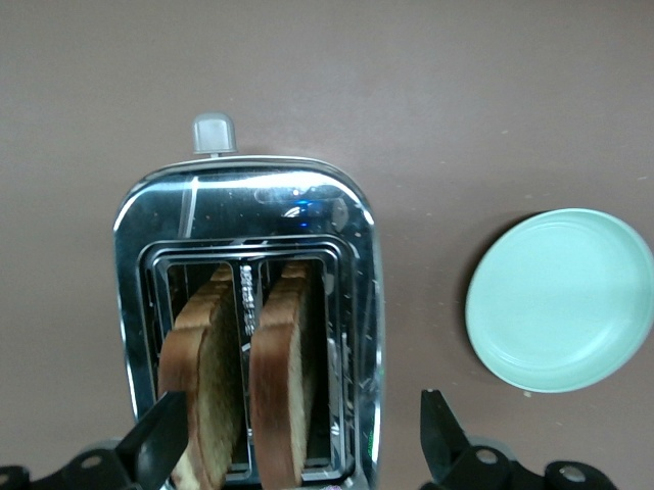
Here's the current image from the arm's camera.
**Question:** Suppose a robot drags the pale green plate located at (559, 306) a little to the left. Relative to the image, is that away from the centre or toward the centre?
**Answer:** toward the centre

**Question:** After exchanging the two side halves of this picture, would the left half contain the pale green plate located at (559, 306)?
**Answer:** yes

